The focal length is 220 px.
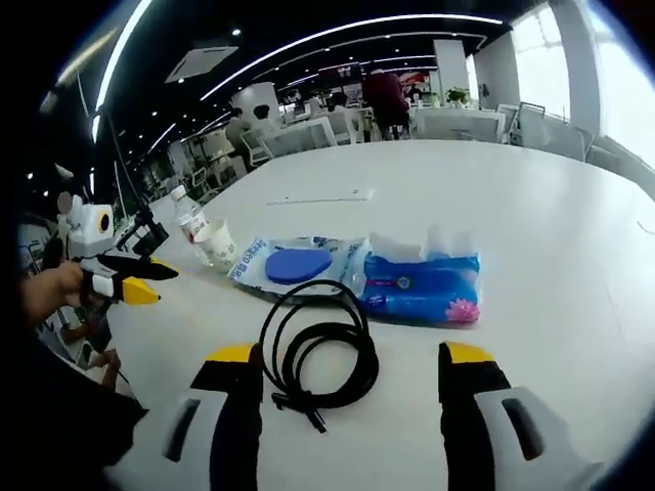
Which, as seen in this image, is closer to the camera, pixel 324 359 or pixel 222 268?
pixel 324 359

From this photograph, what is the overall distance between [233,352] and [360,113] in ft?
11.377

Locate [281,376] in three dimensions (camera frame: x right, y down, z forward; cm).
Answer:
(-7.2, 14.3, 20.7)

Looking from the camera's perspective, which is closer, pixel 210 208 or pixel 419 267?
pixel 419 267

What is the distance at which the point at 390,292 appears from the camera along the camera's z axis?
0.238 meters

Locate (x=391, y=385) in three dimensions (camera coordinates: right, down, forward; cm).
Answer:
(4.5, 13.3, 18.1)

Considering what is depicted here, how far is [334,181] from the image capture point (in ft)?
2.016

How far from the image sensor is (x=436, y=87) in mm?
3438

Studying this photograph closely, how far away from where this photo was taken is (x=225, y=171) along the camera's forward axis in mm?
3852

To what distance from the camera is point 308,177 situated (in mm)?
704

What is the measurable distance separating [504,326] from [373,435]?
7.20 inches

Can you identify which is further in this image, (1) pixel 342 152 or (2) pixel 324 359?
(1) pixel 342 152

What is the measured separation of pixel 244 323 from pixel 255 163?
3.329 m

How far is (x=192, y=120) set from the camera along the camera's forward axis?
3.738 meters

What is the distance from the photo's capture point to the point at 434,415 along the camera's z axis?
145mm

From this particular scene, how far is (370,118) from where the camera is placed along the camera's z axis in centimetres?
282.4

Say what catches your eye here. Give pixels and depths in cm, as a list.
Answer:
- blue tissue pack [421, 286]: 22.7 cm

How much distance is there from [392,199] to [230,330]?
1.309 feet
